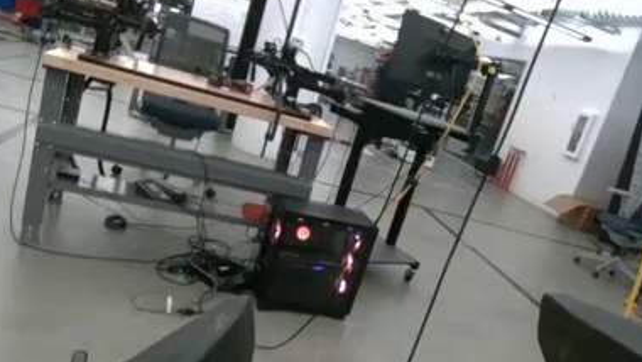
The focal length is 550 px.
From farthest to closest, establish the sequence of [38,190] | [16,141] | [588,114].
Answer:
[588,114] → [16,141] → [38,190]

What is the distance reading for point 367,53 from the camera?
16.353ft

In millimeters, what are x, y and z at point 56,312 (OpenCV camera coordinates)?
(-987, 491, 2049)

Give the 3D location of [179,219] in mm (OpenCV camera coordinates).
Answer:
(-835, 230, 3284)

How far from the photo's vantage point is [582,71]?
18.584 ft

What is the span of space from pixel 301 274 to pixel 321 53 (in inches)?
83.57

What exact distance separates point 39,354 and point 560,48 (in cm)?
560.0

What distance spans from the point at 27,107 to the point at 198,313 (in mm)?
2851

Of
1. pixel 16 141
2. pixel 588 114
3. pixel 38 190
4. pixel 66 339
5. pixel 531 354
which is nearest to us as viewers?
pixel 66 339

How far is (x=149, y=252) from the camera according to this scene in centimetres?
275.0

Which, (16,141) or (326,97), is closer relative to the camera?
(326,97)

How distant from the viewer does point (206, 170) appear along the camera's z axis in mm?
2598

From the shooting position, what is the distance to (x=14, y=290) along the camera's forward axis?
211.0 cm

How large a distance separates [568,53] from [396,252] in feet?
11.830

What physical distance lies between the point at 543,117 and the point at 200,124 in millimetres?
4108

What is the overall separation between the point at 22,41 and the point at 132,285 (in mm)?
4744

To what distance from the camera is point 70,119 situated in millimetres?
2544

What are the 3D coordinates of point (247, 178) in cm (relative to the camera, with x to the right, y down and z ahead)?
(-35.0, -0.9, 265.3)

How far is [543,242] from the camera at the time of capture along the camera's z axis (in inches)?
198.04

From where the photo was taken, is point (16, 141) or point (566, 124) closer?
point (16, 141)

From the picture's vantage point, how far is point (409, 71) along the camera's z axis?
9.901ft

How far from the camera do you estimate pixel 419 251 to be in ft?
12.549

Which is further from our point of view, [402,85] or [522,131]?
[522,131]
